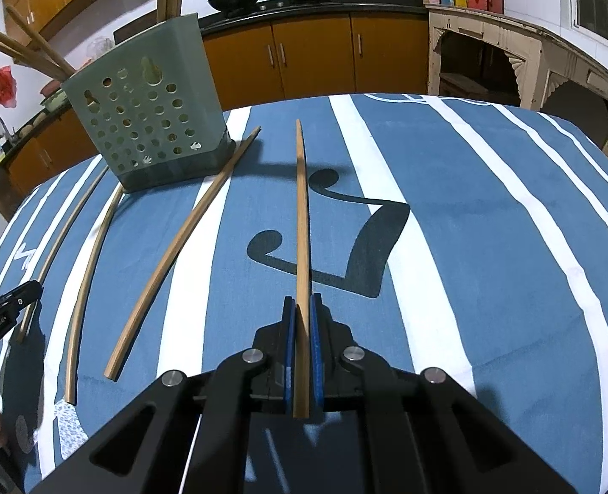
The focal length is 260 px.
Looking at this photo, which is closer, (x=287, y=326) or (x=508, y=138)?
(x=287, y=326)

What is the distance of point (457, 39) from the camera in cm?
83.2

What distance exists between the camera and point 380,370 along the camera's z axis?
0.067 m

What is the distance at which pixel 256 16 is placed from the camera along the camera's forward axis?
85.0 centimetres

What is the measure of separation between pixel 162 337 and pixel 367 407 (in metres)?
0.123

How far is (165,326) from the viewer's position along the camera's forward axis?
0.133 meters

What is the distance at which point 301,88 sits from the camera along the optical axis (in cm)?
117.7

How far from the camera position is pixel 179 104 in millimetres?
167

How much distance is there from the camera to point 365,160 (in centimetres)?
20.7

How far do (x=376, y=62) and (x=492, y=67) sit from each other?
0.699 m

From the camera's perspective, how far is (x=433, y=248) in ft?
0.475

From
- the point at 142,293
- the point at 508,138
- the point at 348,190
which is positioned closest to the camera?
the point at 142,293

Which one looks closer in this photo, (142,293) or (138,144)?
(142,293)

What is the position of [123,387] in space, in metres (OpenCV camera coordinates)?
(-0.105, 0.083, 0.109)

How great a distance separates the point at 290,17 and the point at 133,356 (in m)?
1.352

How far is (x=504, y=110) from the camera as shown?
0.275m

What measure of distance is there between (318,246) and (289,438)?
10.7cm

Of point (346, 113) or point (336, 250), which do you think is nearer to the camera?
point (336, 250)

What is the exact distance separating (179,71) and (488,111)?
1.256ft

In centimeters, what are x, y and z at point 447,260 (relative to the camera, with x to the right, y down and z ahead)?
(8.5, 0.9, 13.8)

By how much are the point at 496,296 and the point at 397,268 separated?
6.3cm

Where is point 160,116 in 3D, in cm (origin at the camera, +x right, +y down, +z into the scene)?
(-11.7, -10.6, 17.1)

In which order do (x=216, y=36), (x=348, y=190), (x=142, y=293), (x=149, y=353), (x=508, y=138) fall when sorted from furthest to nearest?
(x=216, y=36), (x=508, y=138), (x=348, y=190), (x=142, y=293), (x=149, y=353)
